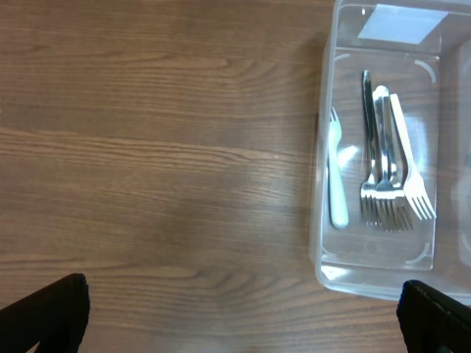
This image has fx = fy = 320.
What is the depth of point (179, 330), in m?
0.401
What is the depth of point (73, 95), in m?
0.433
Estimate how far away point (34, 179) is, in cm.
42.2
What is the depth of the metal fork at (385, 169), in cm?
42.1
